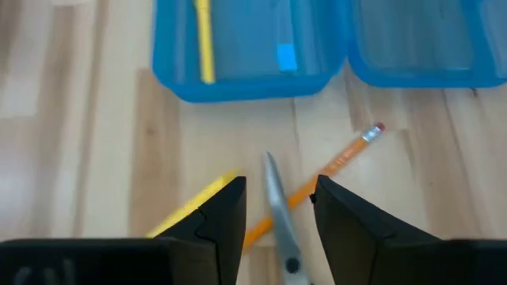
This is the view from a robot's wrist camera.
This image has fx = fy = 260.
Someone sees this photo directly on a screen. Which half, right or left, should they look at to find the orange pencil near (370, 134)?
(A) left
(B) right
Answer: (B) right
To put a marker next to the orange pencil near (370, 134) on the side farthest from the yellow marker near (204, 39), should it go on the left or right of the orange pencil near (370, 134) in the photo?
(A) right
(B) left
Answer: (A) right
